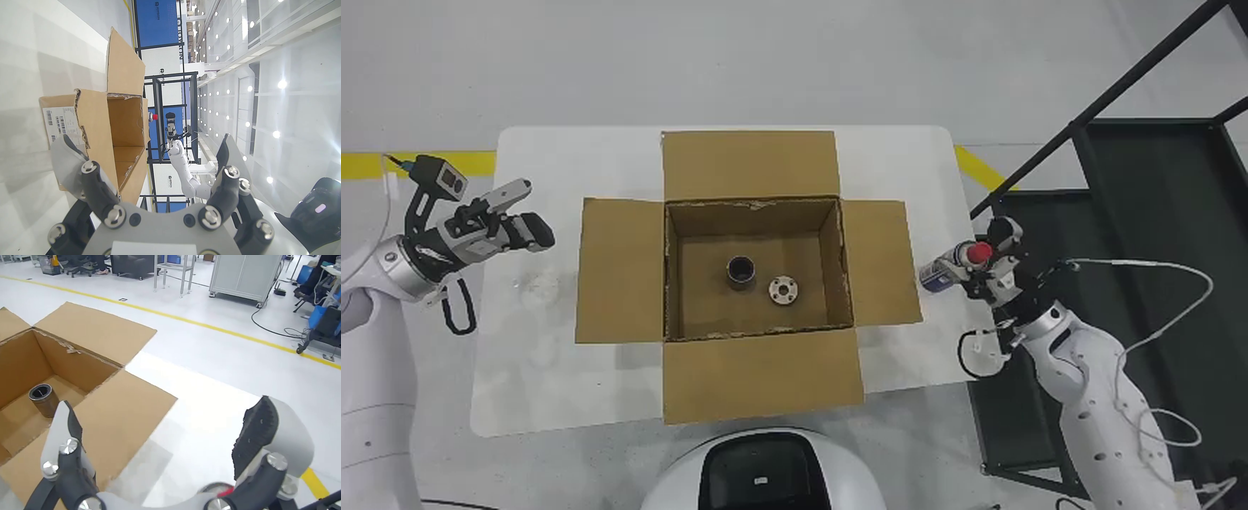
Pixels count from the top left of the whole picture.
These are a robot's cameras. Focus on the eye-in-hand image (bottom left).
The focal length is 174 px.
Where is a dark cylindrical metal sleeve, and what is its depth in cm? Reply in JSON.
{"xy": [40, 400], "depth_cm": 37.7}
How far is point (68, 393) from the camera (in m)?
0.480
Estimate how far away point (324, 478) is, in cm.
93.9
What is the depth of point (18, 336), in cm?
40.5
